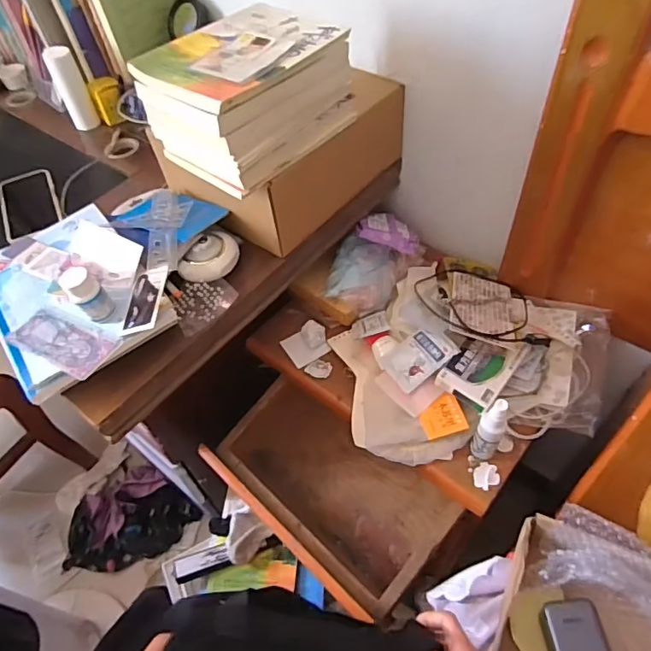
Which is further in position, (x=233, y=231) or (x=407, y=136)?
(x=407, y=136)

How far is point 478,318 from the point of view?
0.706 metres

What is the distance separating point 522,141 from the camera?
0.698 meters

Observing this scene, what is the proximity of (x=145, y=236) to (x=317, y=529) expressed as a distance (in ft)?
1.687

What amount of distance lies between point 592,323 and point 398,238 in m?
0.304

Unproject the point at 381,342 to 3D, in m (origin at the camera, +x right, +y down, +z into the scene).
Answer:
(0.083, 0.025, 0.737)

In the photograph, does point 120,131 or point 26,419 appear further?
point 26,419

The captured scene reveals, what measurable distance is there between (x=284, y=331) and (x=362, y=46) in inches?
17.24

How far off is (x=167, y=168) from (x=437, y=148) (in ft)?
1.370

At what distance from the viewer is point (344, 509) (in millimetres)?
801

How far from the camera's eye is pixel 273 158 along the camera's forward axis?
575 mm

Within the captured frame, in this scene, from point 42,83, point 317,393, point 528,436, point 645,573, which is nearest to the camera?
point 645,573

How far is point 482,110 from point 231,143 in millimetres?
389

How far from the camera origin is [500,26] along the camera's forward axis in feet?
2.068

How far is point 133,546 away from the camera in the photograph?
3.816ft

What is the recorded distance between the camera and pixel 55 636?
98.9 centimetres

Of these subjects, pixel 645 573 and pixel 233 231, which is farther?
pixel 233 231

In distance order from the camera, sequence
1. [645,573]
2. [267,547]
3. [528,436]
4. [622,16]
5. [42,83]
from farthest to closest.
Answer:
[42,83], [267,547], [528,436], [645,573], [622,16]

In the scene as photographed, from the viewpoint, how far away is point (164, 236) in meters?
0.640

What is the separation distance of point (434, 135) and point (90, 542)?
3.760ft

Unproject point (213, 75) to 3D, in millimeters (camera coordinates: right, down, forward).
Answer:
(-116, -258, 514)

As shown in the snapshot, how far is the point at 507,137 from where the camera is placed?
70.9 centimetres

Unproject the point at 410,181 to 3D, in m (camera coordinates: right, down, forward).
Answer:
(0.146, -0.247, 0.853)
